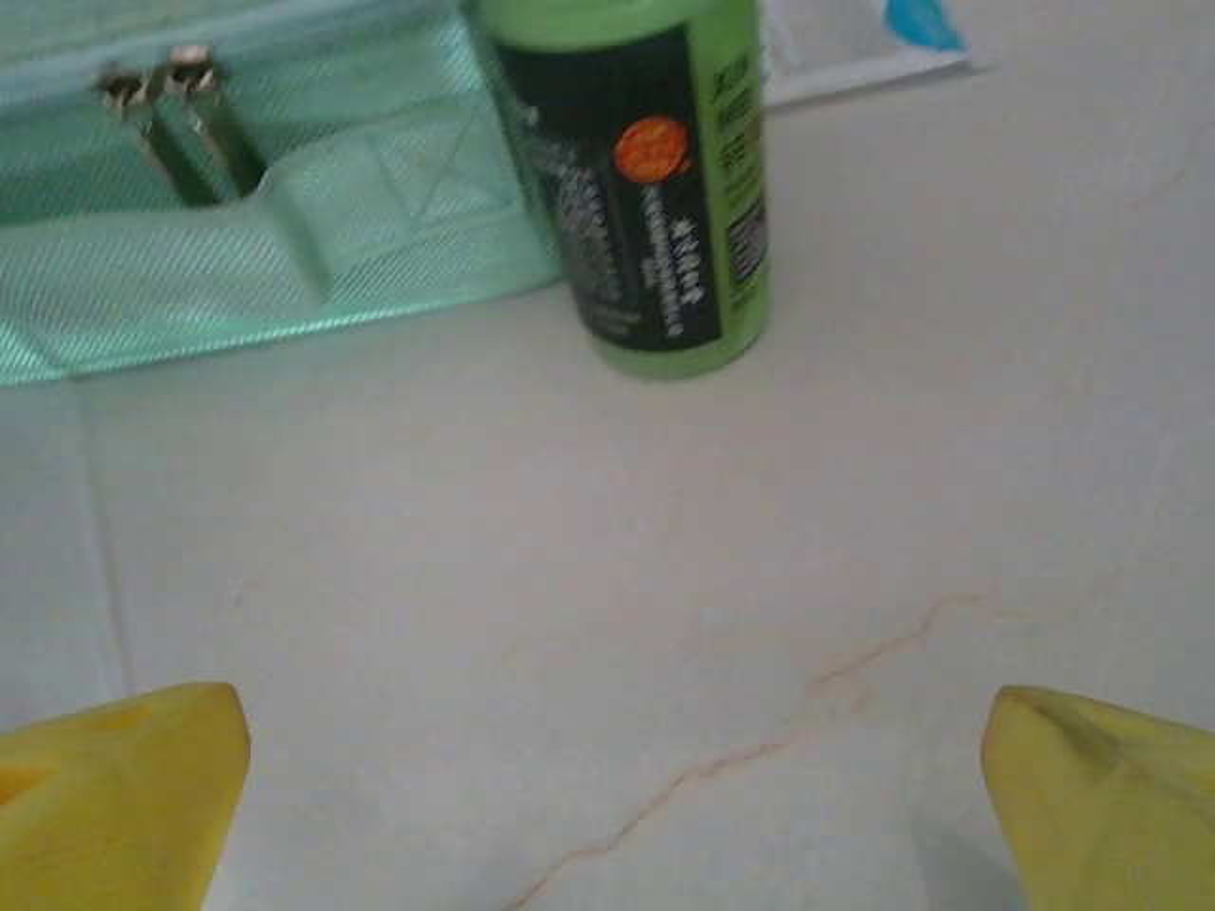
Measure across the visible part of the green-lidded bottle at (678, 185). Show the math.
True size ≈ 4.5 cm
Edges: (540, 190), (764, 182)
Size in pixels = sqrt((764 - 540)^2 + (190 - 182)^2) = 224 px
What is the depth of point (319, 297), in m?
0.190
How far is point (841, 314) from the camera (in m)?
0.183
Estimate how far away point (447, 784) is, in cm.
13.7
